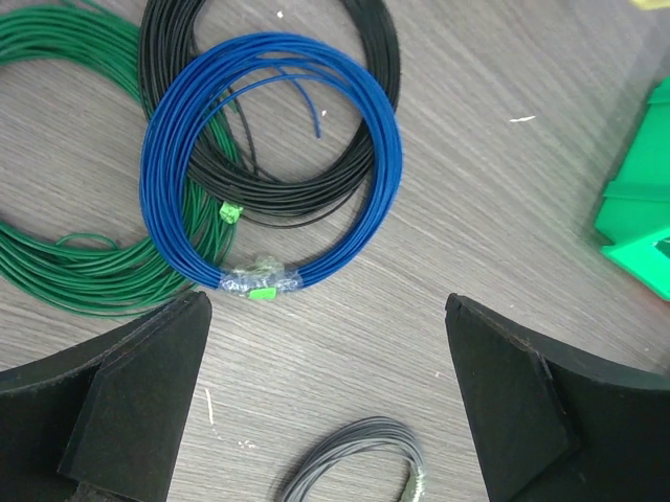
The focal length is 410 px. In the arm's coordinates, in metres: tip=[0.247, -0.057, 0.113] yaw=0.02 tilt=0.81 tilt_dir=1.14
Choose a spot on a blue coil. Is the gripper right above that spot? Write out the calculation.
Blue coil: at (192, 99)
Going straight down, the gripper lands at: (259, 260)
Gap right in the image ≈ -0.033 m
Gap up in the image ≈ 0.082 m
Image right, in the arm's axes = (cos(yaw), sin(yaw)) = (cos(0.02), sin(0.02)) = (1.000, 0.020)
Image up, in the arm's axes = (-sin(yaw), cos(yaw)) = (-0.020, 1.000)
Move = gap right × image right + gap up × image up = -0.033 × (1.000, 0.020) + 0.082 × (-0.020, 1.000) = (-0.035, 0.081) m
Target = tip + move = (0.247, -0.057) + (-0.035, 0.081) = (0.212, 0.024) m
Distance to move = √((-0.035)² + 0.081²) = 0.088 m
Lined up (within 0.02 m)? 0.088 ≥ 0.02, so no
